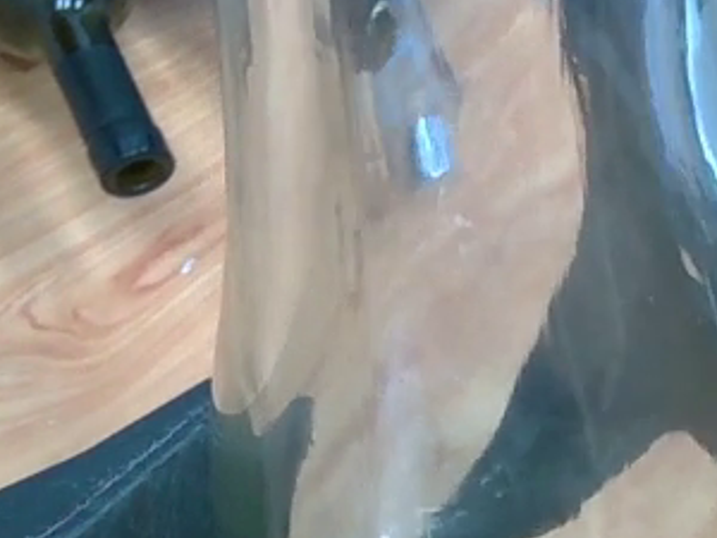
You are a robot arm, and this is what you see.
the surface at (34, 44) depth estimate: 0.450 m
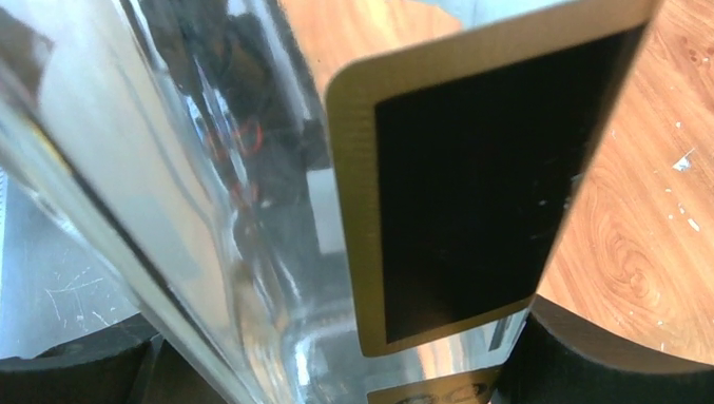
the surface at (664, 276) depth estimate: 0.269 m
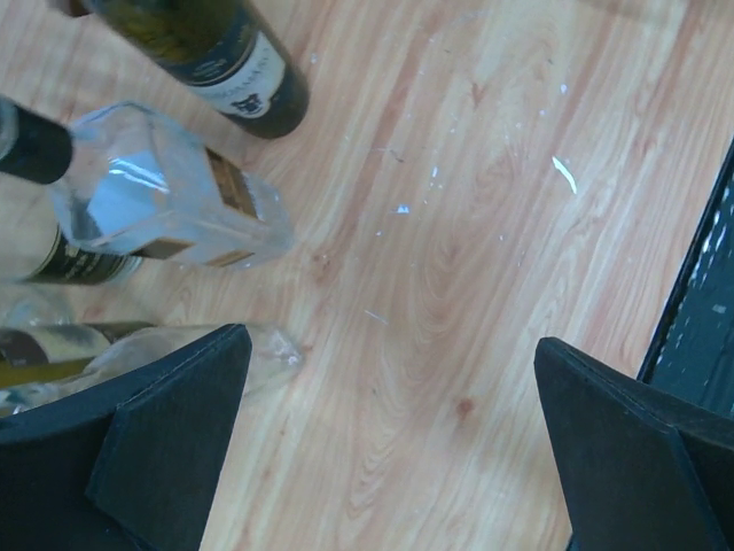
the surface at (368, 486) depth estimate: 0.415 m
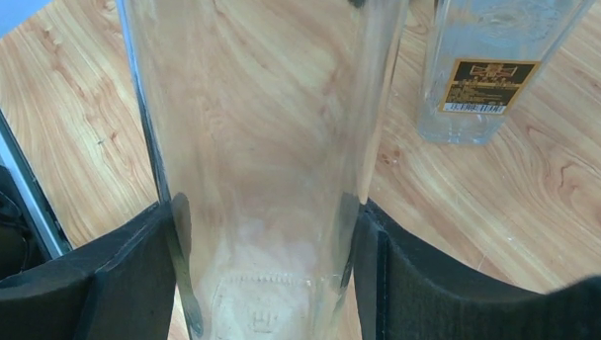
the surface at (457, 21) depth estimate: 0.216 m
